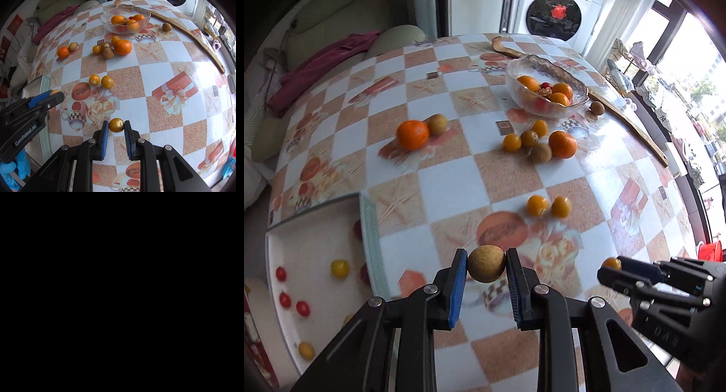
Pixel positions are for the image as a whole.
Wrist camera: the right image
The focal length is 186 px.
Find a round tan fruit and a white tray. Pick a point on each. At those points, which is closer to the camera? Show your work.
Round tan fruit: at (487, 263), depth: about 11.0 cm
White tray: at (367, 216), depth: about 15.1 cm
Depths: 11.0 < 15.1
Answer: round tan fruit
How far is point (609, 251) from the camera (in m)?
0.19
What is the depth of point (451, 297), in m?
0.07
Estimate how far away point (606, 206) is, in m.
0.21
